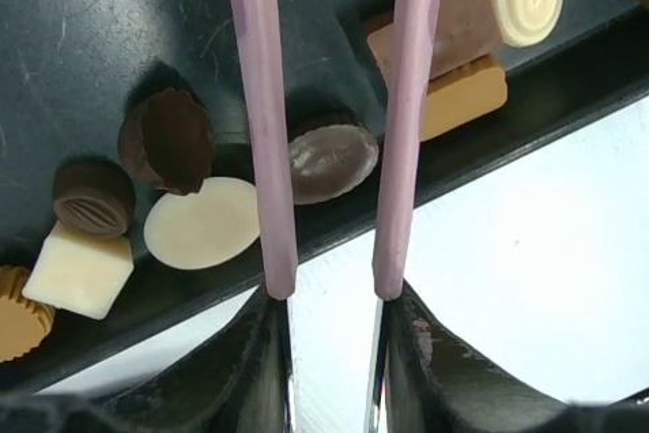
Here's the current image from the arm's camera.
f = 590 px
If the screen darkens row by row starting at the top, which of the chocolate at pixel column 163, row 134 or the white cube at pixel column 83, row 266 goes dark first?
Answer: the chocolate
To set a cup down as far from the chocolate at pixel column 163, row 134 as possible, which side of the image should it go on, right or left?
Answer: right
